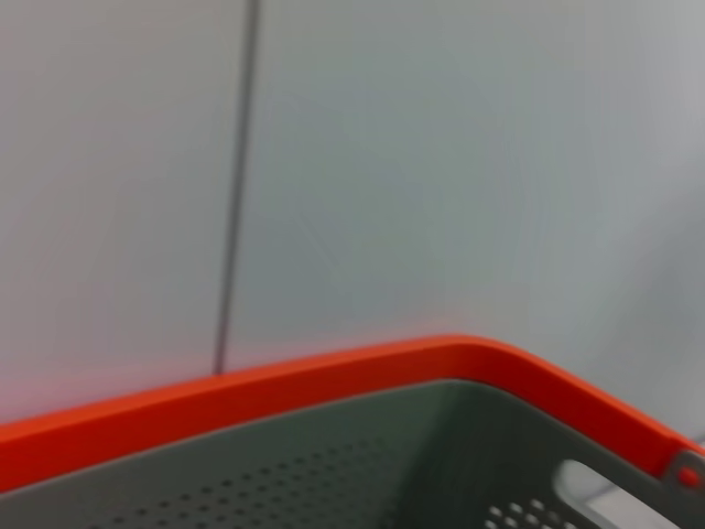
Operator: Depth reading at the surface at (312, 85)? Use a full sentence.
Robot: The range from the camera to the surface at (312, 85) is 264 millimeters.
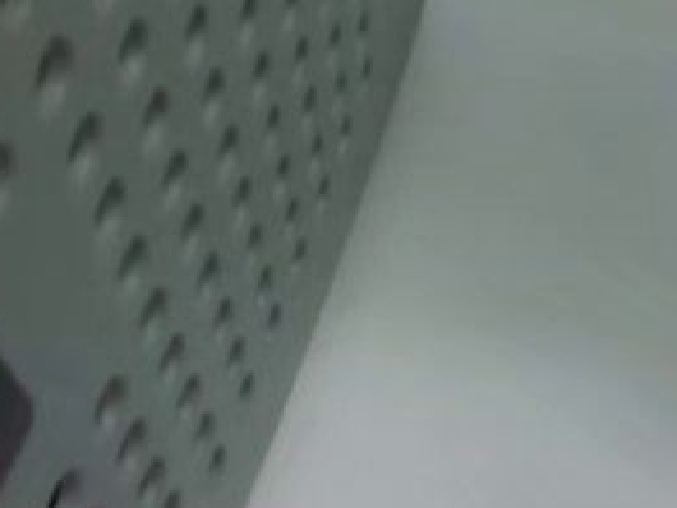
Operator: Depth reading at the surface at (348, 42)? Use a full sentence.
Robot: The range from the camera to the surface at (348, 42) is 202 millimeters.
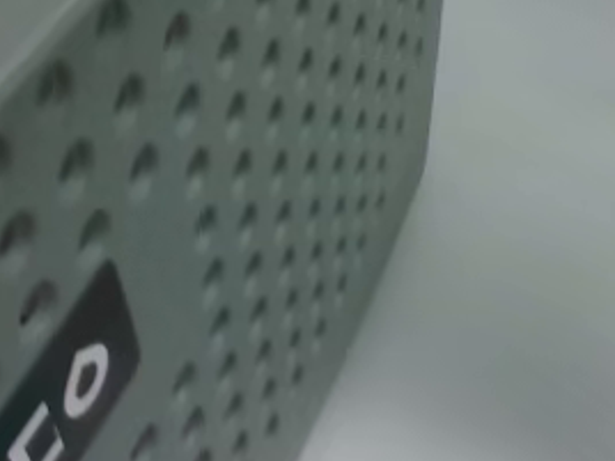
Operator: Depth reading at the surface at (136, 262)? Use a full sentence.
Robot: The range from the camera to the surface at (136, 262) is 155 millimeters.
